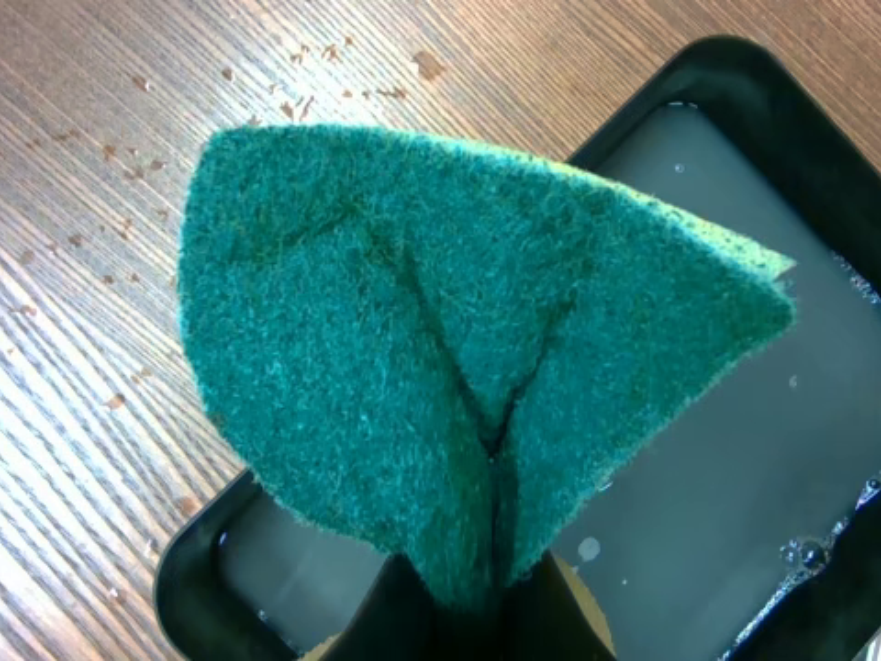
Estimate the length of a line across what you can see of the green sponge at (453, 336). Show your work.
Physical size: about 5.3 cm
Endpoints: (366, 540), (532, 156)
Apparent size = sqrt((532 - 366)^2 + (540 - 156)^2) = 418 px
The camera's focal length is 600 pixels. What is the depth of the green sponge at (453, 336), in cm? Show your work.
Depth = focal length * physical size / apparent size = 600 * 5.3 / 418 = 7.6 cm
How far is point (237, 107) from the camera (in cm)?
22.4
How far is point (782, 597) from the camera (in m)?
0.229
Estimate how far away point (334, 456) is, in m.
0.079
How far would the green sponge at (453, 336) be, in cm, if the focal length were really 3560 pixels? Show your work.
Depth = focal length * physical size / apparent size = 3560 * 5.3 / 418 = 45.1 cm
